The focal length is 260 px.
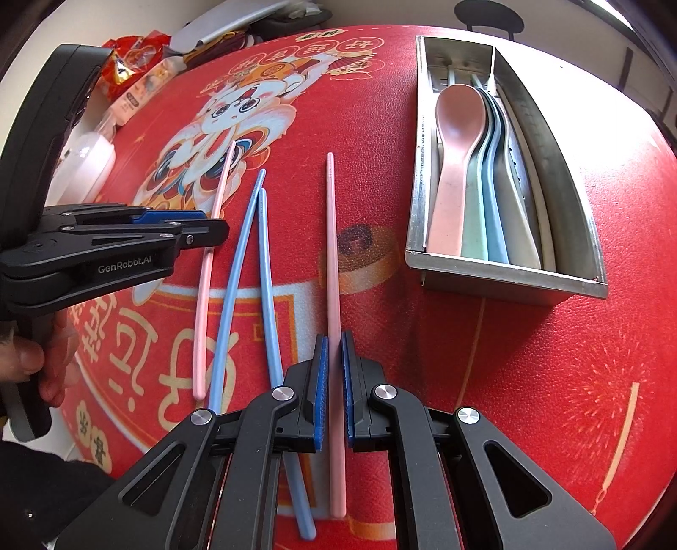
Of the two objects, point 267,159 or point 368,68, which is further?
point 368,68

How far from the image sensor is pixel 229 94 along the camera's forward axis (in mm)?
286

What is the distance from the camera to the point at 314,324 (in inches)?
5.31

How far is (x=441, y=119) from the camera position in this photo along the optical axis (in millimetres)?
142

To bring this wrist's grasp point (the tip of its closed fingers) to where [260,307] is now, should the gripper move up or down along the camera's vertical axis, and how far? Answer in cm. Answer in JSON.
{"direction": "up", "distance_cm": 2.1}

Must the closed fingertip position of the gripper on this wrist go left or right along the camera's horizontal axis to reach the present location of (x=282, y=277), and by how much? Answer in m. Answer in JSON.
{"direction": "left", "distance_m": 0.031}

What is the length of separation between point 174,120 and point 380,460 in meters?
0.504

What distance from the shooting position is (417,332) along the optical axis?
0.121 meters

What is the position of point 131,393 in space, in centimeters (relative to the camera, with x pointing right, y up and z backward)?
(-16.3, -9.0, -14.9)

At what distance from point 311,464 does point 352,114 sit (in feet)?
0.826

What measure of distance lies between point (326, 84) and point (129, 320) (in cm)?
30.6

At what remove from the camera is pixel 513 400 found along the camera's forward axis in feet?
0.313

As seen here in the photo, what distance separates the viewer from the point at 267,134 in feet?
0.688

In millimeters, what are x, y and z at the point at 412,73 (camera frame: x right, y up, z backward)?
(85, 223, -205)

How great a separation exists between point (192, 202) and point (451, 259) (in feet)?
0.698

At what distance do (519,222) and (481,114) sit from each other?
0.083 meters

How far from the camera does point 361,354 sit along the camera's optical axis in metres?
0.124

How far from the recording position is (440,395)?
0.107 metres

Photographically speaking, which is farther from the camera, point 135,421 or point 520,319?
point 135,421

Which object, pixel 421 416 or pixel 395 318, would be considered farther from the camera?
pixel 395 318

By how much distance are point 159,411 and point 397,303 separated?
0.574 feet

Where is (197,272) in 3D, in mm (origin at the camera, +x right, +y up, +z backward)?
(-98, 7, -169)

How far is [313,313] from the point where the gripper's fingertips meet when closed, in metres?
0.024

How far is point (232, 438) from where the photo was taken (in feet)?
0.208

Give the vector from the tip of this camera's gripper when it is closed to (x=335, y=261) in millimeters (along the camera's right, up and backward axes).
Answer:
(0, 47, -13)

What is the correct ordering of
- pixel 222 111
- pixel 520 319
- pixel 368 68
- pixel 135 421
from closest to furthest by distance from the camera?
pixel 520 319 < pixel 135 421 < pixel 368 68 < pixel 222 111

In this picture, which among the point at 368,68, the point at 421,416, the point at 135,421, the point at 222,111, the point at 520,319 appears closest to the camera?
the point at 421,416
